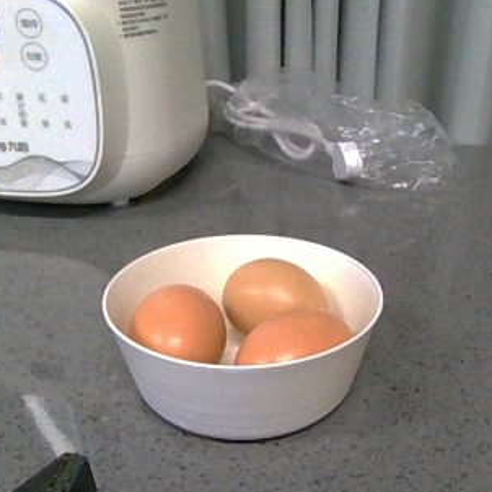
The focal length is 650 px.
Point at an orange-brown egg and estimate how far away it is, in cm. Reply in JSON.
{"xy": [264, 287], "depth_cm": 30.0}
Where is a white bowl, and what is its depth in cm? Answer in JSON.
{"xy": [224, 401], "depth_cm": 24.6}
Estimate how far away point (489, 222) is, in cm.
49.2
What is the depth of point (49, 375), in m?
0.309
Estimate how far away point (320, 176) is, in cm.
58.4
